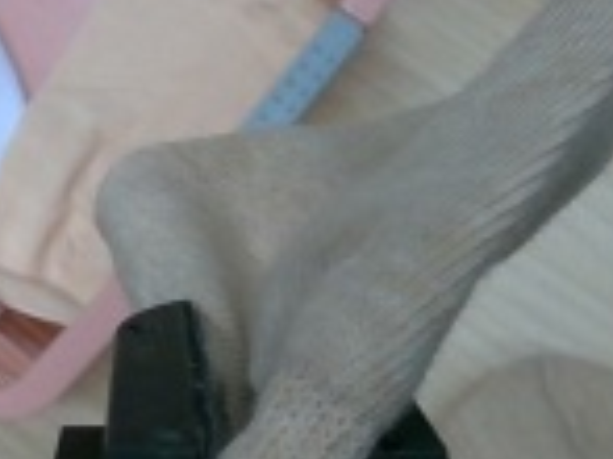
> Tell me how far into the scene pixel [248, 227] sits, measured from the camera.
About 12.2 centimeters.
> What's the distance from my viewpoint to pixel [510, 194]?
Roughly 8.1 centimeters.
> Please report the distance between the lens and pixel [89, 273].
Pixel [89, 273] sits about 30.6 centimeters away.
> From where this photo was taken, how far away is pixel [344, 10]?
25.6 centimeters or so.
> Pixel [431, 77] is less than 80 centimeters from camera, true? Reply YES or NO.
YES.
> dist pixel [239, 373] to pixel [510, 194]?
It's about 3.5 centimeters.
